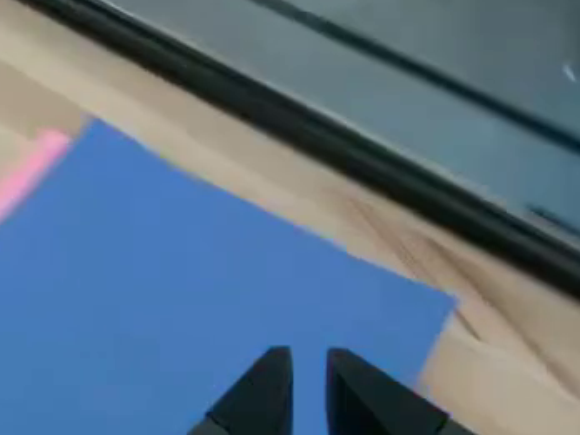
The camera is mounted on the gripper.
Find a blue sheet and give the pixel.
x=117, y=319
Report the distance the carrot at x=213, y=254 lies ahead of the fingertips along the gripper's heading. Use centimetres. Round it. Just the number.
Not found.
